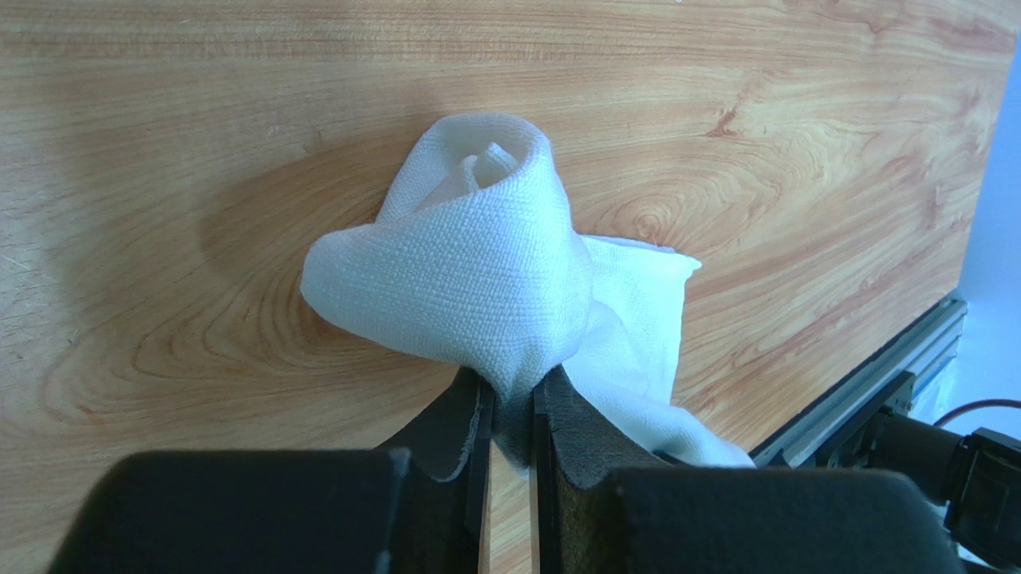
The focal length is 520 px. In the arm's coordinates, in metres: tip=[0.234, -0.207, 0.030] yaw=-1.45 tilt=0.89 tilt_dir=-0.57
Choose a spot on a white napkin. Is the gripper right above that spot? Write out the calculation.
White napkin: pixel (480, 269)
Where the gripper would land: (468, 335)
Gap right in the picture ~ -0.024 m (as if seen from straight overhead; perspective puts the point's pixel right of the landing spot)
Gap up in the picture ~ 0.031 m
Picture right, in the arm's axes = (cos(yaw), sin(yaw)) = (cos(-1.45), sin(-1.45)) = (0.121, -0.993)
Picture up, in the arm's axes = (-sin(yaw), cos(yaw)) = (0.993, 0.121)
Move = gap right * picture right + gap up * picture up = -0.024 * (0.121, -0.993) + 0.031 * (0.993, 0.121) = (0.028, 0.028) m
Goal = tip + move = (0.234, -0.207) + (0.028, 0.028) = (0.262, -0.179) m
Distance to move = sqrt(0.028**2 + 0.028**2) = 0.040 m
Lined up (within 0.02 m)? 0.040 >= 0.02, so no
